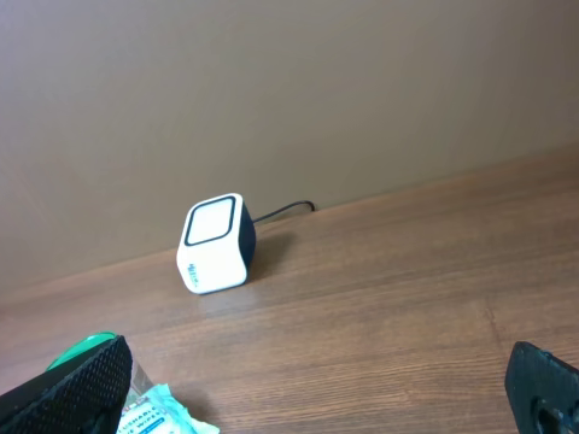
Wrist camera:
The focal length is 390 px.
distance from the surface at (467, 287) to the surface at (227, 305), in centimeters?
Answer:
Somewhere around 28.0 centimeters.
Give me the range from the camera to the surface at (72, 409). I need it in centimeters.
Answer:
About 7.7 centimeters from the camera.
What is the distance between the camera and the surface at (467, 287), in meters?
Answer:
I'd estimate 0.362 meters.
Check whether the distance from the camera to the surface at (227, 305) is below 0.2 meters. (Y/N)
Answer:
N
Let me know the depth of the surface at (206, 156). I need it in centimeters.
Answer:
Close to 63.3 centimeters.
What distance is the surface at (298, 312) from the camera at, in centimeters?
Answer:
Its depth is about 42.5 centimeters.
